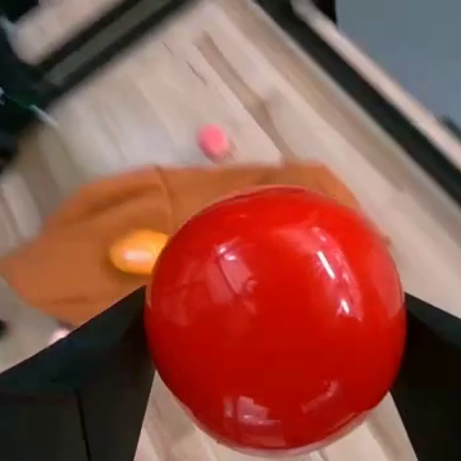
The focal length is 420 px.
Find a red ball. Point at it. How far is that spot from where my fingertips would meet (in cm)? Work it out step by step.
Where the fingertips would meet: pixel (269, 302), depth ≈ 10.9 cm
Red ball: pixel (275, 311), depth ≈ 7.5 cm
Forward = object depth - fingertip depth = 7.5 - 10.9 = -3.4 cm
Right of the fingertips ≈ -0.2 cm
Down from the fingertips ≈ -0.4 cm
Straight-line distance = sqrt(forward^2 + right^2 + down^2) = sqrt((-3.4)^2 + (-0.2)^2 + (-0.4)^2) = 3.4 cm
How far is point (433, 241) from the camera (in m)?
0.384
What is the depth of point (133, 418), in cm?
8.4
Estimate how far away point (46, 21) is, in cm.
62.2
